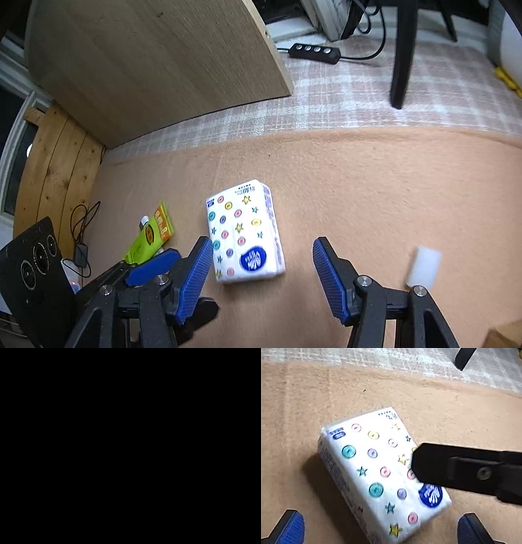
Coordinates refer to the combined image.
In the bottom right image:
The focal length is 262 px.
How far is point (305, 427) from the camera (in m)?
0.172
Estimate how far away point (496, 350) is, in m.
0.359
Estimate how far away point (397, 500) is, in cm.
14.0
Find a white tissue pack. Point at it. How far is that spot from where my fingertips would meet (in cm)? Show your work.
Where the fingertips would meet: at (380, 511), depth ≈ 13.1 cm
White tissue pack: at (384, 479), depth ≈ 14.3 cm
Forward = object depth − fingertip depth = 14.3 − 13.1 = 1.2 cm
Right of the fingertips ≈ 0.2 cm
Down from the fingertips ≈ -1.5 cm
Distance = √(forward² + right² + down²) = √(1.2² + 0.2² + (-1.5)²) = 1.9 cm
